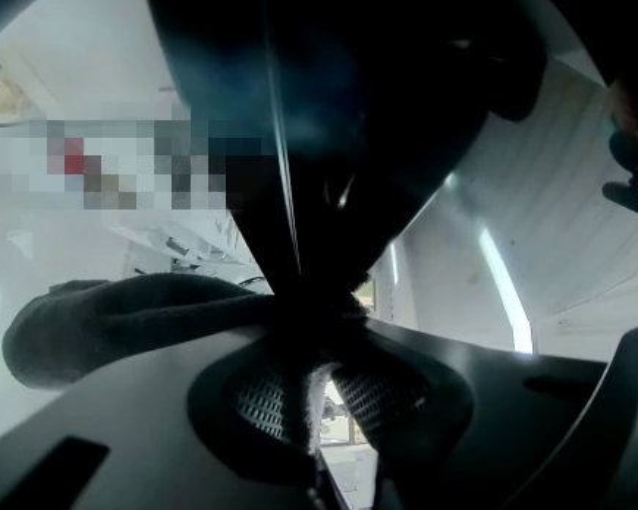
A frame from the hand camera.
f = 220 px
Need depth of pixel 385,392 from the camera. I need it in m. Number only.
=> 0.08
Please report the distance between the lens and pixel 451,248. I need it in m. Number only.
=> 2.81
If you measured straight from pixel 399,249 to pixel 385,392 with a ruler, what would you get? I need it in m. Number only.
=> 4.49
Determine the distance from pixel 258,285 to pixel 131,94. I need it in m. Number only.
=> 1.10
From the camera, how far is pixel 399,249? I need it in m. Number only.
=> 4.29
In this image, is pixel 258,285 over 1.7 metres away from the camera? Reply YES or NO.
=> NO.
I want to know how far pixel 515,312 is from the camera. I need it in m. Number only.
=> 1.45
